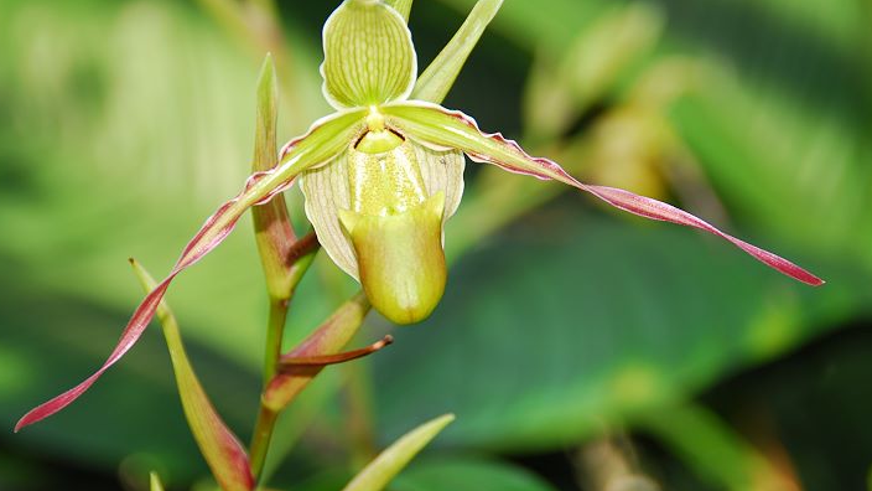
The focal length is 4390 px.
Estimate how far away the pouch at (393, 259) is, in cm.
86.5
